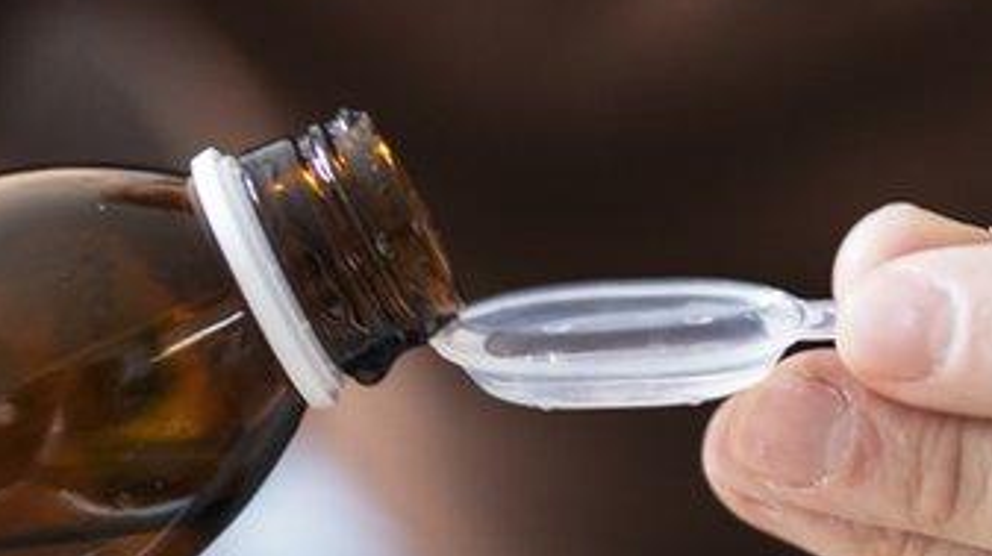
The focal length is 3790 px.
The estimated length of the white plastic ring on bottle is 1.2 in.
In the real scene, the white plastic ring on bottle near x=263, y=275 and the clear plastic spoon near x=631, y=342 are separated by 1.9 in, point to point.
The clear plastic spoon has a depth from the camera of 17.4 in.
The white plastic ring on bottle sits 16.5 in from the camera.
